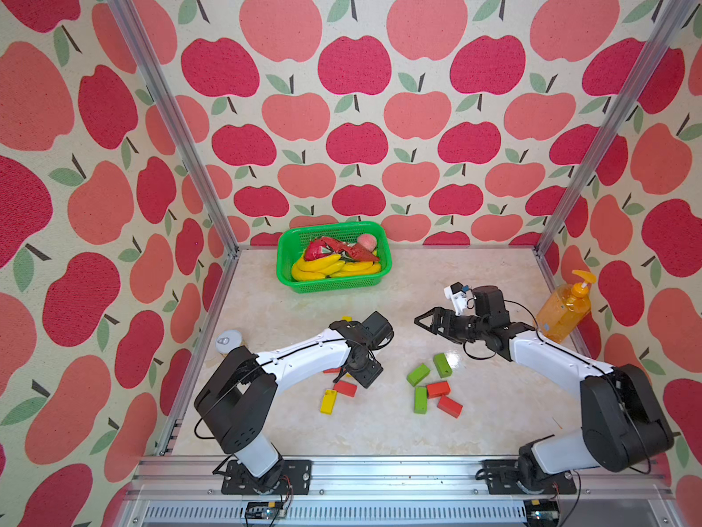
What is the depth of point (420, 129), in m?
0.945
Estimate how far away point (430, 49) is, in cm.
79.8
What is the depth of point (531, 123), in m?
0.924
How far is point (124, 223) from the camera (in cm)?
71.8
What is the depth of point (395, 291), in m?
1.111
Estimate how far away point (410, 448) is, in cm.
79.8
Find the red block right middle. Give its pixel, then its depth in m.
(442, 388), 0.879 m
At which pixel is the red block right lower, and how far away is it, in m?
(448, 406), 0.846 m
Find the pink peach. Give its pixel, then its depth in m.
(369, 241), 1.160 m
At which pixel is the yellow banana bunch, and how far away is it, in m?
(316, 269), 1.073 m
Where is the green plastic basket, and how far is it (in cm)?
(292, 241), 115.2 cm
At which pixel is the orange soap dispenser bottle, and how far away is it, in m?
(561, 313), 0.873 m
